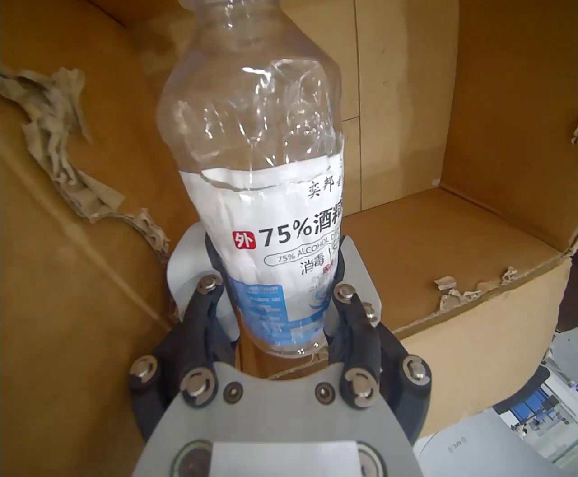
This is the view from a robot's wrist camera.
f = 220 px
The camera is separated from the surface at [396, 24] by 17.9 cm.
The camera is separated from the surface at [222, 140] by 6.2 cm.
The camera is separated from the surface at [193, 89] by 5.7 cm.
The camera is separated from the surface at [250, 315] by 10.6 cm.
The camera is separated from the surface at [287, 248] by 8.0 cm.
The camera is separated from the surface at [172, 141] by 6.3 cm.
The depth of the surface at [206, 271] is 9.7 cm.
